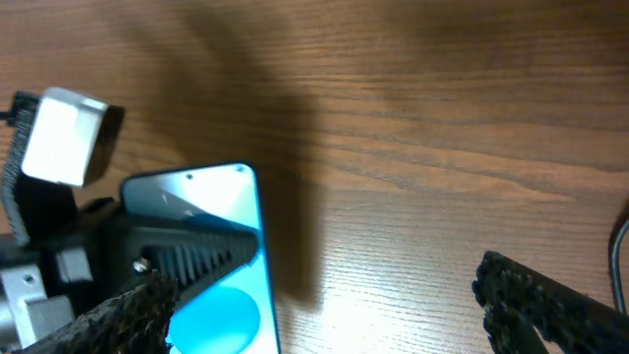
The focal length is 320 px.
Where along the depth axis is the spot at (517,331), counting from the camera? 73mm.
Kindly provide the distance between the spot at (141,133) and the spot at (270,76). 153mm.
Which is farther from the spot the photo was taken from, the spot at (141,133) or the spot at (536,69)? The spot at (141,133).
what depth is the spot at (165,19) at 311mm.
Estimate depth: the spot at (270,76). 277mm.
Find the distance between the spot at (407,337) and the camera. 245mm.
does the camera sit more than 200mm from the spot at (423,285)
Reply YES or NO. YES.
